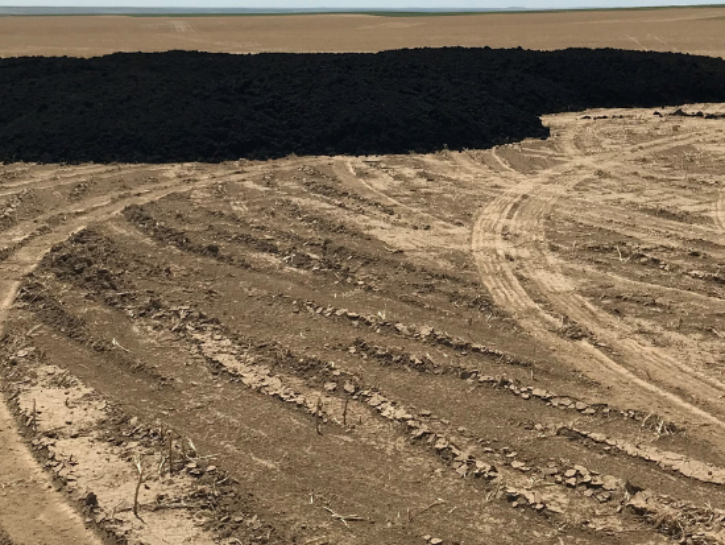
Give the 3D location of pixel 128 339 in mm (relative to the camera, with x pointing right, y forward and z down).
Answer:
(-1923, 6549, 552)

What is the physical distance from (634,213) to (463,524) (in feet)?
23.2

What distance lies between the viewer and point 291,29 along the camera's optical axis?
68.2m

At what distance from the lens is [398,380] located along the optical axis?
5810 millimetres

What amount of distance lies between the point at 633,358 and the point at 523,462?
72.0 inches

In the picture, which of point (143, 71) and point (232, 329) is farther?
point (143, 71)

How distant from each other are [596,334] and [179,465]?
11.8 feet

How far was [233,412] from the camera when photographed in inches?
212

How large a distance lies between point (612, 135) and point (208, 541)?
14.0 m

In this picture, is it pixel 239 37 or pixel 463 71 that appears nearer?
pixel 463 71

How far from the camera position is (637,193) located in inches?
447

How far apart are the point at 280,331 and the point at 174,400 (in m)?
1.32

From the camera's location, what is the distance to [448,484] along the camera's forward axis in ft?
15.1

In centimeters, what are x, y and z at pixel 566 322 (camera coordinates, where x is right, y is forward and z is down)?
(173, 684, 43)

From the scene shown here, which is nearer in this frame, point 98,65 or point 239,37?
point 98,65

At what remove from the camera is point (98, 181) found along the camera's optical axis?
12076 millimetres

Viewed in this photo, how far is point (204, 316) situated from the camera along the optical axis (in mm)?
6961

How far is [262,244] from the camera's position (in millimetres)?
8989

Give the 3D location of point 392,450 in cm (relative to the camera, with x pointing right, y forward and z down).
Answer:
(18, 495, 110)

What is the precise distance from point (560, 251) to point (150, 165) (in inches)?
291

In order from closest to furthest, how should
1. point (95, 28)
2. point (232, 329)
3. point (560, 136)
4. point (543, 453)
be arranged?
point (543, 453)
point (232, 329)
point (560, 136)
point (95, 28)

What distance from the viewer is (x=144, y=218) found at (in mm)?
10016

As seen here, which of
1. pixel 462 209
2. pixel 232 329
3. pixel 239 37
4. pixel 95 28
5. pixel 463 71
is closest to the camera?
pixel 232 329
